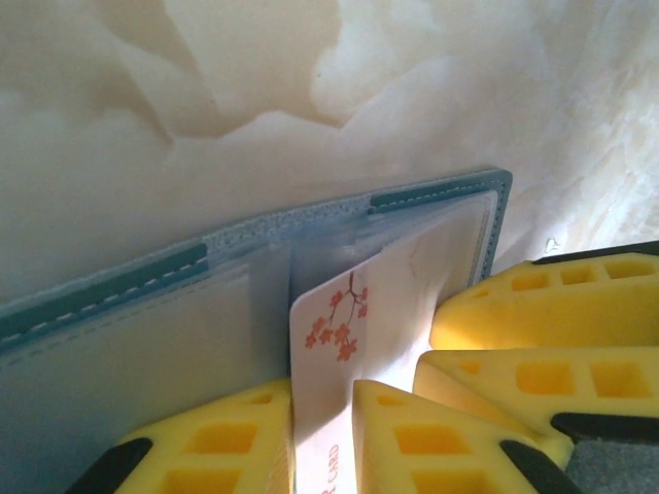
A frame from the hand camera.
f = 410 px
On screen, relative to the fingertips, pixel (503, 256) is higher.
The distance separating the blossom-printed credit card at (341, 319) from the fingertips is 0.02 m.
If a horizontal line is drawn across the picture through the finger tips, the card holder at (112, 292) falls above it.
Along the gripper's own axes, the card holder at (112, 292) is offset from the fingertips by 0.04 m to the left, 0.04 m up and 0.01 m back.
